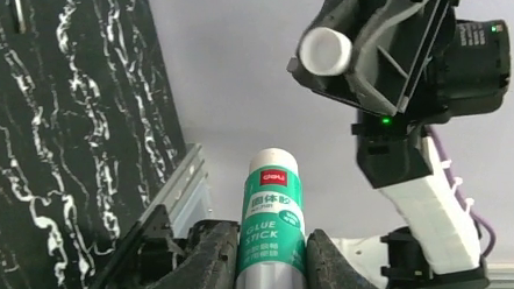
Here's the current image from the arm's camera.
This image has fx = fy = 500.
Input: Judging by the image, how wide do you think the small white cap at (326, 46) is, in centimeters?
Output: 2.5 centimeters
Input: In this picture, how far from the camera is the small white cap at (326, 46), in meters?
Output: 0.237 meters
